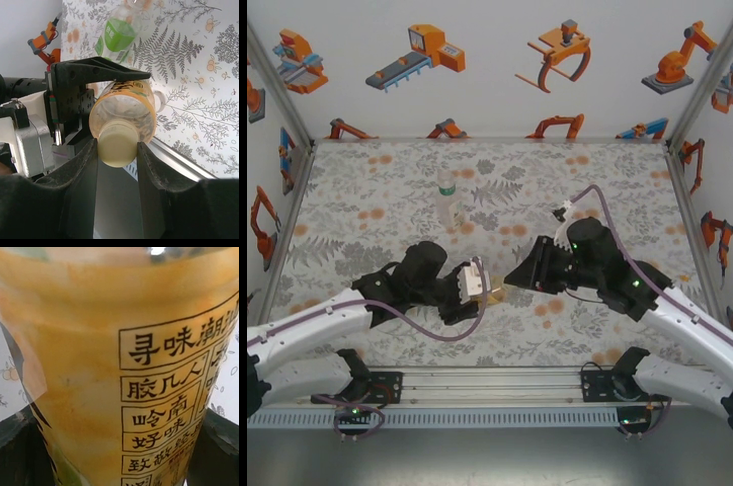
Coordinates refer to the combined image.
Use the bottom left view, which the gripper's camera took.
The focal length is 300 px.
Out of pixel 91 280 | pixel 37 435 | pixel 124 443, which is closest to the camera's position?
pixel 91 280

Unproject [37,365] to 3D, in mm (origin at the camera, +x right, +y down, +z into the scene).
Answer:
(-20, 0, 73)

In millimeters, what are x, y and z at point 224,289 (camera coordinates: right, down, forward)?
(21, -16, 61)

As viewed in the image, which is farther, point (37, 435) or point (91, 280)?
point (37, 435)

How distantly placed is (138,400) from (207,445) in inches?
1.36

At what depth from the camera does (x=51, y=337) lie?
65 mm

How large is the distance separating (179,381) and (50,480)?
0.242 ft

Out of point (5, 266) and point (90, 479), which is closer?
point (5, 266)

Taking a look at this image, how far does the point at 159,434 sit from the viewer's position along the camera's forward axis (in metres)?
0.079

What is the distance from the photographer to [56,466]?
100 mm

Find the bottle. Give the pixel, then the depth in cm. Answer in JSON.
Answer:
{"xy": [120, 325], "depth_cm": 5.9}

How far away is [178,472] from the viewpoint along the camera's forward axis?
10.0cm

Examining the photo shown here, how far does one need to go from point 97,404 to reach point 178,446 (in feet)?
0.105

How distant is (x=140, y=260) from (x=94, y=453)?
0.171 ft

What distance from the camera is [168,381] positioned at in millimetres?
69

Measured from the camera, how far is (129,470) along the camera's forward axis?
86mm

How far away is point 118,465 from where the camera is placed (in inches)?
3.32

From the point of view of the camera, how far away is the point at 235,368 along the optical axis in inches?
9.77
